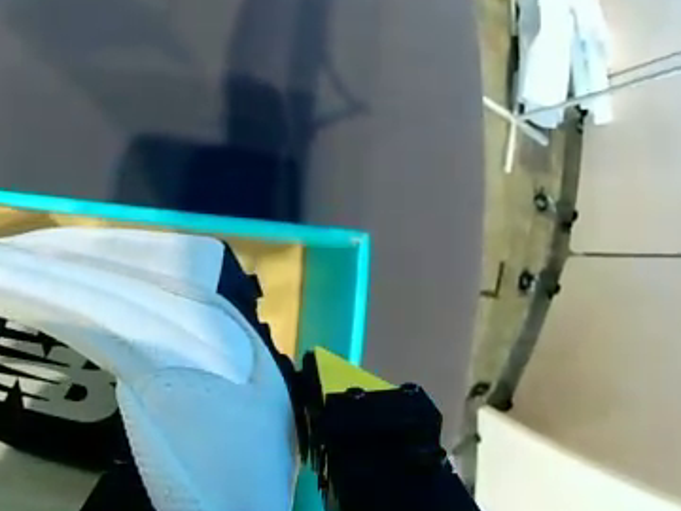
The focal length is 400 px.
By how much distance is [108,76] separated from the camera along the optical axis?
331 millimetres

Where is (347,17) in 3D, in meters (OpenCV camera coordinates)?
(0.016, -0.282, 0.421)

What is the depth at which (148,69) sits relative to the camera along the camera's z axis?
34.6cm

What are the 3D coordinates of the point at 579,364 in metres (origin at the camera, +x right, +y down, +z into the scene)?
(0.863, 0.413, 1.216)

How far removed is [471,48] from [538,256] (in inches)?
51.01

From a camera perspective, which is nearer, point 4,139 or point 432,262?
point 4,139

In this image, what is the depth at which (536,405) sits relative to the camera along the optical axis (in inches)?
51.92

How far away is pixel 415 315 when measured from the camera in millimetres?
472

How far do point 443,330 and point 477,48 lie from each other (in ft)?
1.27

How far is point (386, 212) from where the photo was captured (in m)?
0.45

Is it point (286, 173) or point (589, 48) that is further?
point (589, 48)

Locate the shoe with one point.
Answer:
(40, 322)

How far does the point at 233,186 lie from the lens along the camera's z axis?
0.39 meters

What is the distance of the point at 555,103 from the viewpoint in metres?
1.32

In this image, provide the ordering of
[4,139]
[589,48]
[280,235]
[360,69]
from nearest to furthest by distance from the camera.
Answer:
1. [280,235]
2. [4,139]
3. [360,69]
4. [589,48]

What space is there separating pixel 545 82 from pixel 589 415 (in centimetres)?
120.8

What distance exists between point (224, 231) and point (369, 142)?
0.794 ft

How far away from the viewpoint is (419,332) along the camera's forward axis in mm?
476
